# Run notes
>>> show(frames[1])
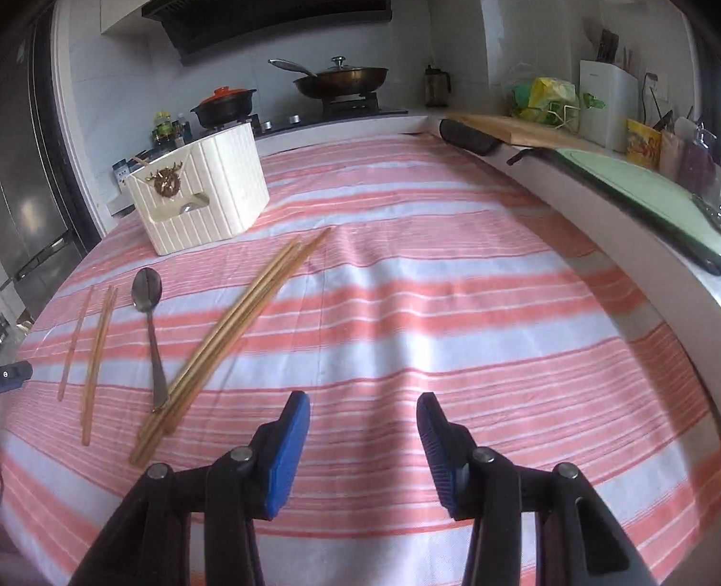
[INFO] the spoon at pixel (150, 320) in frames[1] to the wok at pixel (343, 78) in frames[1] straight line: 85.9cm
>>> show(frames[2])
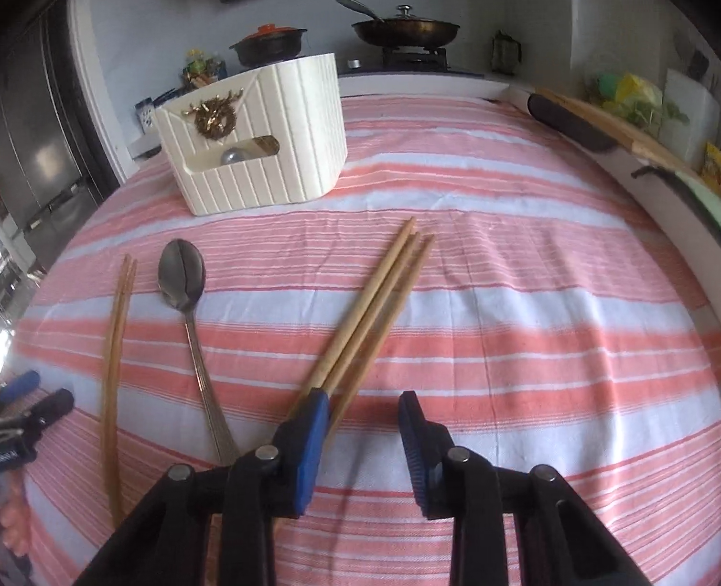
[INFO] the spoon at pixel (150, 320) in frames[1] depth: 22.5cm
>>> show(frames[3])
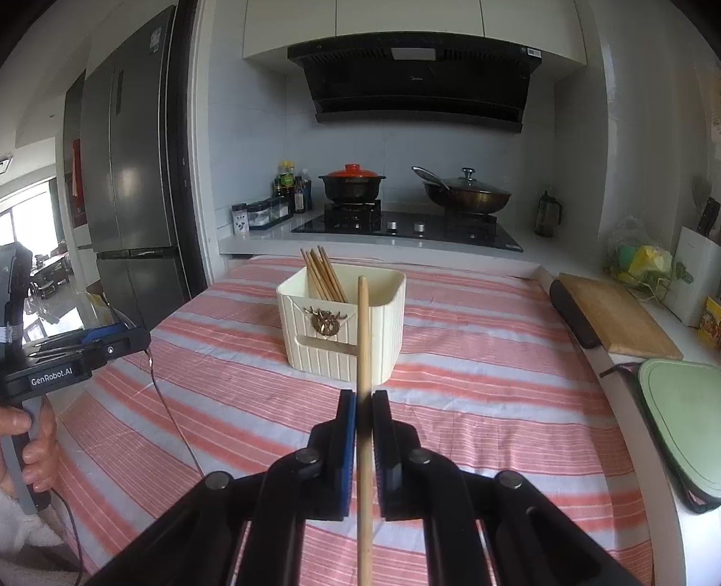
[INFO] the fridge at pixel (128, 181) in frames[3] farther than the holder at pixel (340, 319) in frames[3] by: 50.5cm
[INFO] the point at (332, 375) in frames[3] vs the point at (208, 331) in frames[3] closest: the point at (332, 375) in frames[3]
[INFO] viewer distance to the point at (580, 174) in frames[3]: 77.3cm
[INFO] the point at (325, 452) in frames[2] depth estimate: 11.0cm
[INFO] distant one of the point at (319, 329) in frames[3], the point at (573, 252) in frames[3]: the point at (573, 252) in frames[3]
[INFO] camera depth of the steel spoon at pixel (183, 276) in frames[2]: 18.0cm
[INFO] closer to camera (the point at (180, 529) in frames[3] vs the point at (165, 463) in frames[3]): the point at (180, 529) in frames[3]
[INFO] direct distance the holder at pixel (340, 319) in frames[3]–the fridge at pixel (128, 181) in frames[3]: 117.0cm
